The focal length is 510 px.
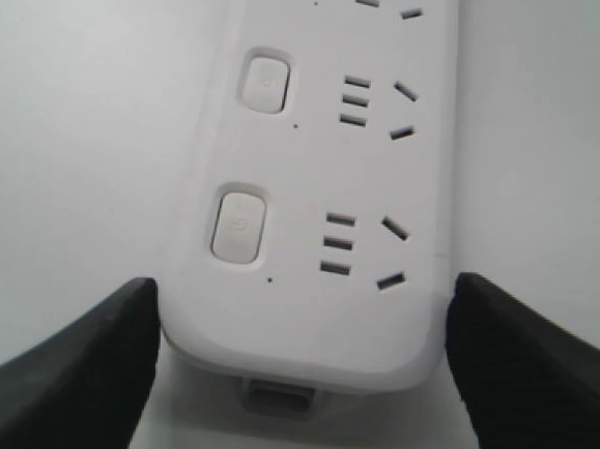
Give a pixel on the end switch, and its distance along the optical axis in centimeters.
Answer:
(238, 226), 12.4 centimeters

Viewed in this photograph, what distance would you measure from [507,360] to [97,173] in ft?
0.403

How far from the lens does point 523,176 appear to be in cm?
17.9

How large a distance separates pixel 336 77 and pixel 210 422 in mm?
100

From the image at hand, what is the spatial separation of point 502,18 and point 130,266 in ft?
0.549

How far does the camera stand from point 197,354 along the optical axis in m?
0.115

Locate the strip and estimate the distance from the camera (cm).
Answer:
[322,178], 13.1 cm

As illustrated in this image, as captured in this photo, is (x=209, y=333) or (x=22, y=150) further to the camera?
(x=22, y=150)

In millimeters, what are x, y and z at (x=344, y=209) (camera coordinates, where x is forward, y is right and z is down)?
(130, 11, -4)

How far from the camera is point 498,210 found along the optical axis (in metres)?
0.173

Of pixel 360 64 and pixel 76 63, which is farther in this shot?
pixel 76 63

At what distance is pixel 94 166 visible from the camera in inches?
6.13

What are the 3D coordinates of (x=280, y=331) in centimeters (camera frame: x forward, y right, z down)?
(11.8, -0.4, 2.4)

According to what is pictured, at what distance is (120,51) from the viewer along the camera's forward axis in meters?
0.169

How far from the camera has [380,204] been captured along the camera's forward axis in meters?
0.132

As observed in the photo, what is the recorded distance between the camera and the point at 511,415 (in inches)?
3.71

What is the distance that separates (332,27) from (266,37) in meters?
0.020

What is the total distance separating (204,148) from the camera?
129mm
